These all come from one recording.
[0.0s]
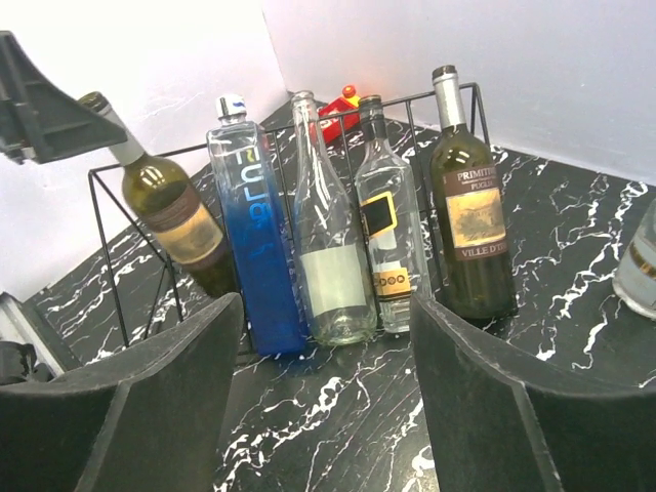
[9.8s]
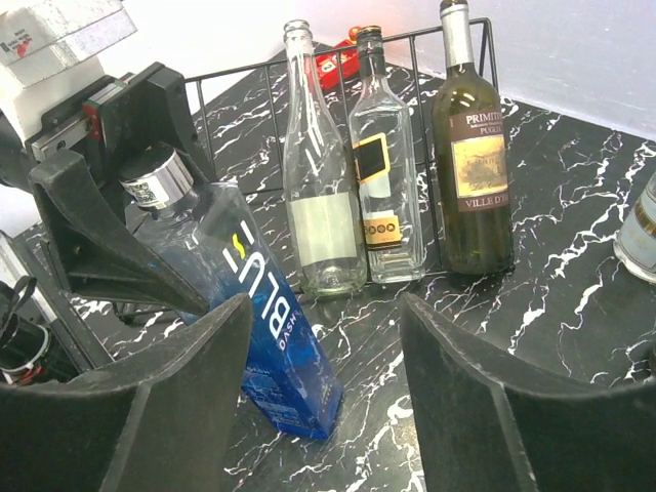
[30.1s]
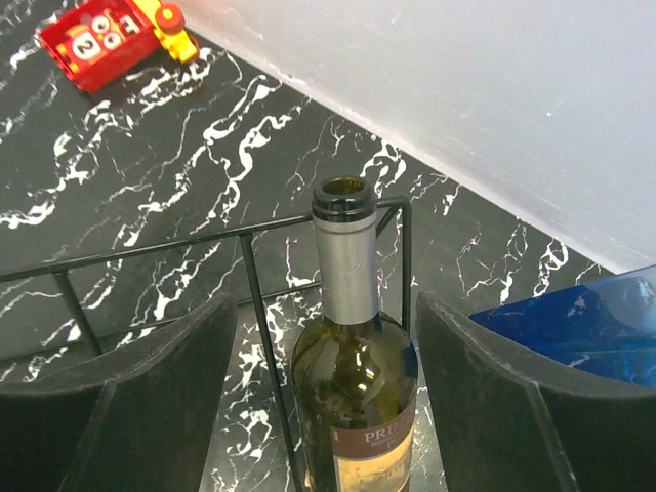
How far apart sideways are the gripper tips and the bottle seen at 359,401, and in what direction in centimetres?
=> 1.7 cm right
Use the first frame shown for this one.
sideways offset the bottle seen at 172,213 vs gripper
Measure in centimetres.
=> 17.1 cm left
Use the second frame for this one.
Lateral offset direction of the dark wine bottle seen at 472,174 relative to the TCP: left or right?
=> right
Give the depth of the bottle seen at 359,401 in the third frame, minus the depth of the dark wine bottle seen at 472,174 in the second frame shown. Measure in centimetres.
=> -21.2 cm
